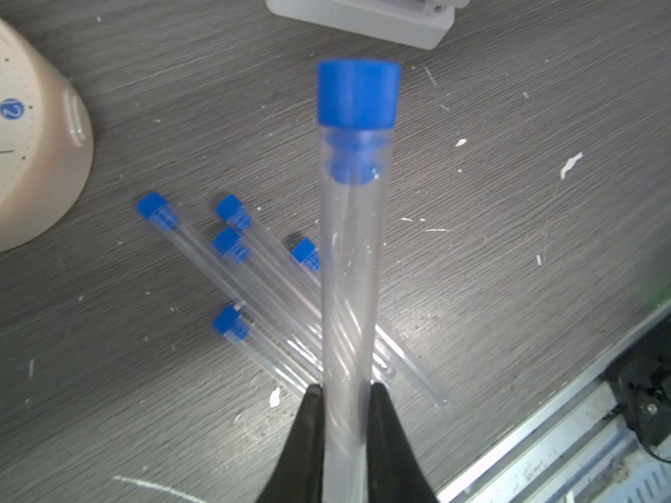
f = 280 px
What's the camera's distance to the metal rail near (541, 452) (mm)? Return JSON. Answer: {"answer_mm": 229}
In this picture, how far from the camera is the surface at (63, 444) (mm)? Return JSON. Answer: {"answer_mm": 163}
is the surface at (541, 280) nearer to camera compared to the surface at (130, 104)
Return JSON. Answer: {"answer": false}
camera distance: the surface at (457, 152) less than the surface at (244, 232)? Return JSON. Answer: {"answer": false}
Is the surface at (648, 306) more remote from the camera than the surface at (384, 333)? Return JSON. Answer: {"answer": true}
